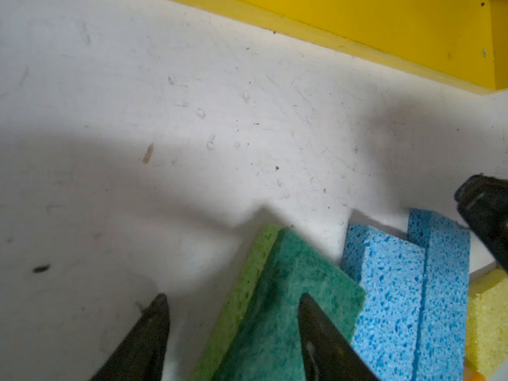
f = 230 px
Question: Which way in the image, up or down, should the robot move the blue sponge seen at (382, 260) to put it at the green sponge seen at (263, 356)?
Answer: down

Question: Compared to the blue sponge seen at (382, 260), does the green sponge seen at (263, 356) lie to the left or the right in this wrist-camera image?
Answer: left

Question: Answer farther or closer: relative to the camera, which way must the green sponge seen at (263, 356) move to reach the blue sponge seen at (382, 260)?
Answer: farther

